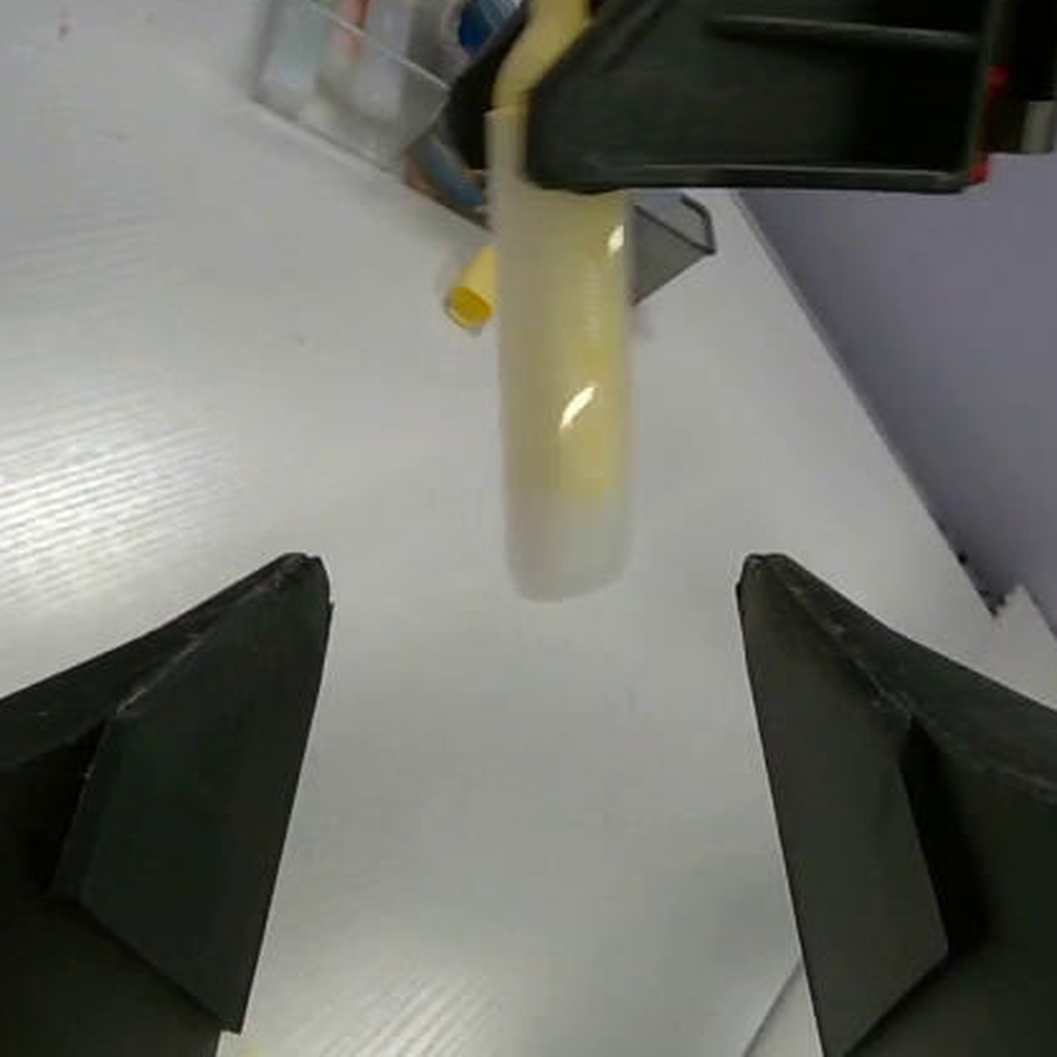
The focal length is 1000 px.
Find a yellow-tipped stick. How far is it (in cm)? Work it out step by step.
Position in the image: (563, 373)
Opposite edges: (495, 267), (627, 261)
Size in the image = √((627 - 495)² + (267 - 261)²) = 132 px
True size ≈ 2.0 cm
Depth = focal length · true size / size in the image = 1000 · 2.0 / 132 = 15.2 cm
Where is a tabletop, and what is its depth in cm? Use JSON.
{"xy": [57, 399], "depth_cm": 33.0}
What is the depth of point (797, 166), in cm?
16.1
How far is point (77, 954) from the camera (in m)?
0.08
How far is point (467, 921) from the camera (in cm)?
34.6
